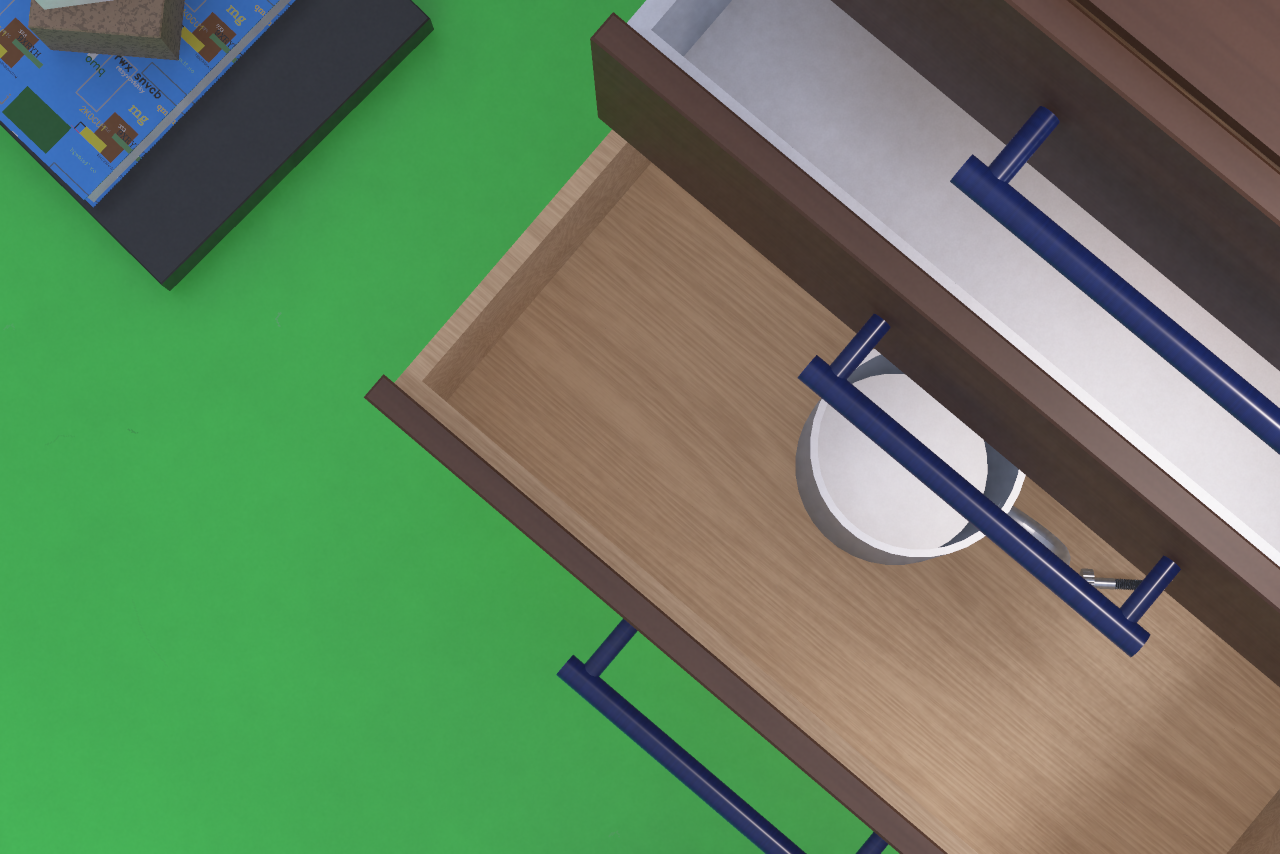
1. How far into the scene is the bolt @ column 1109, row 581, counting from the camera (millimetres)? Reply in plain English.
Roughly 1066 mm from the viewpoint.
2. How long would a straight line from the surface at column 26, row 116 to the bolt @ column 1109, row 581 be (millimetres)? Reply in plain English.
Straight line: 564 mm.
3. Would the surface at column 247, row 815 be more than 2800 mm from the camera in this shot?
no
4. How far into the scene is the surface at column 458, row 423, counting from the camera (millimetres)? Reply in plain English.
Estimated at 980 mm.
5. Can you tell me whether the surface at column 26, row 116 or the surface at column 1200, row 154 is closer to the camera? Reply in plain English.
It's the surface at column 1200, row 154.
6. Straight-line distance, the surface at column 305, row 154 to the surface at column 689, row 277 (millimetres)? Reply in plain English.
I get 253 mm.
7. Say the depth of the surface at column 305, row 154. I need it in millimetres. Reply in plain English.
The camera is 1239 mm from the surface at column 305, row 154.
